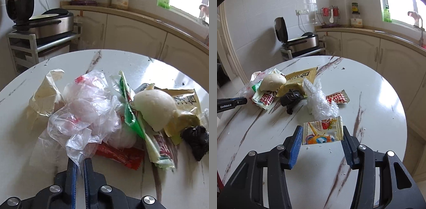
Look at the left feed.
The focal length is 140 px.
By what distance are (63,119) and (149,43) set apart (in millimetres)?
862

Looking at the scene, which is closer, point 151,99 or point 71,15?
point 151,99

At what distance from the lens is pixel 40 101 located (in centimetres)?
15.6

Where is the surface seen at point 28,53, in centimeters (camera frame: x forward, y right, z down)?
(64.7, -38.3, -28.8)

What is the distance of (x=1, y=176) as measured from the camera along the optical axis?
106mm

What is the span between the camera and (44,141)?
0.123 m

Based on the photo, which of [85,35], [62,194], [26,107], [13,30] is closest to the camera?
[62,194]

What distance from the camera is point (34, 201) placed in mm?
56

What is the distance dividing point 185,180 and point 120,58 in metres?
0.298

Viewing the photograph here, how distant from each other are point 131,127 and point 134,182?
5.8 centimetres

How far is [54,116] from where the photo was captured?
124 millimetres

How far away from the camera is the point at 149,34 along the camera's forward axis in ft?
2.550

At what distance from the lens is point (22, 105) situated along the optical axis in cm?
18.5

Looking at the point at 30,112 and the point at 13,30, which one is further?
the point at 13,30

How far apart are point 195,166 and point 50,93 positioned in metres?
0.215

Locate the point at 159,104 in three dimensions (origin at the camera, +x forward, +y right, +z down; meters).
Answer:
(0.144, 0.058, -0.002)

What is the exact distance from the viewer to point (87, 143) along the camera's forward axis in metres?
0.118

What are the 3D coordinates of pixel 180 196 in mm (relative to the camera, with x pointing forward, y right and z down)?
(124, 96, 99)

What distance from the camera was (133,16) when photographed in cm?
75.7

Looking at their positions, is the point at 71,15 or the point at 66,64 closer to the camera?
the point at 66,64

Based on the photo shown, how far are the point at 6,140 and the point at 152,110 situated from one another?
171 mm

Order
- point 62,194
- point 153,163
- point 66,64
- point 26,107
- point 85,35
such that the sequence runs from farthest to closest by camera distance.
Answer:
point 85,35
point 66,64
point 26,107
point 153,163
point 62,194

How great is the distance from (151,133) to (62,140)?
0.296 ft
